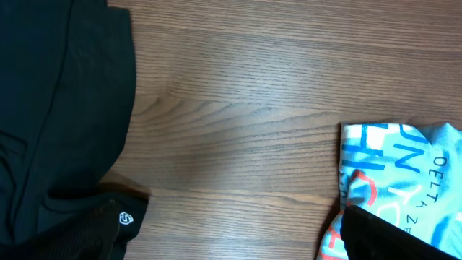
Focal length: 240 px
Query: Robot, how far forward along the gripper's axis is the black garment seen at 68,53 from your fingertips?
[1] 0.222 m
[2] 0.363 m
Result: [1]
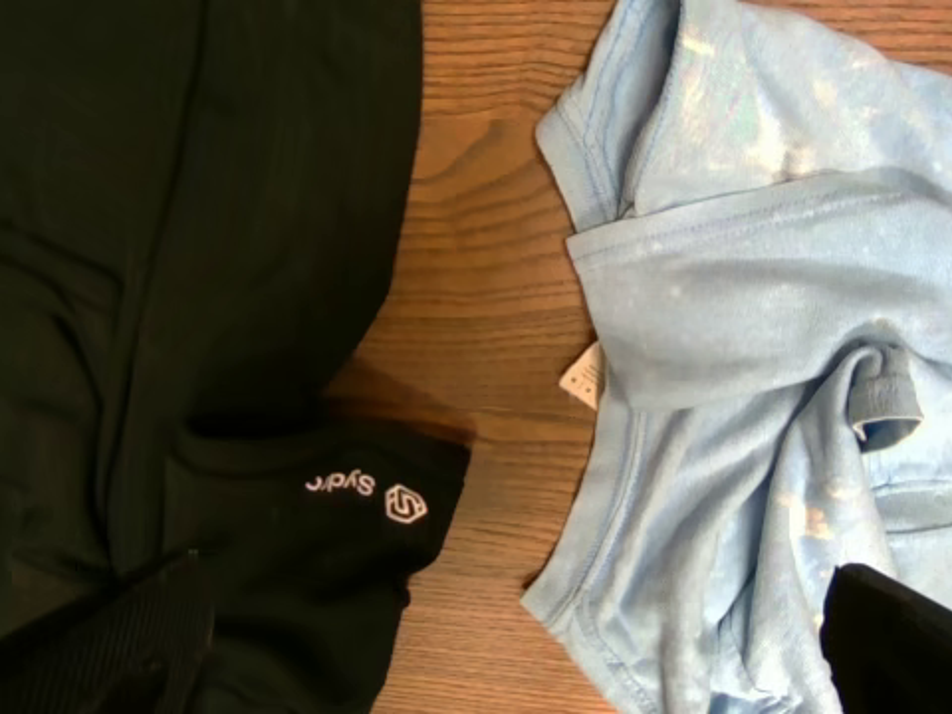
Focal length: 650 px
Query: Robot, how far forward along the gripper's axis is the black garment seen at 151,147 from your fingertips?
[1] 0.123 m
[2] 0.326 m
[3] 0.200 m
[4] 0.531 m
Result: [3]
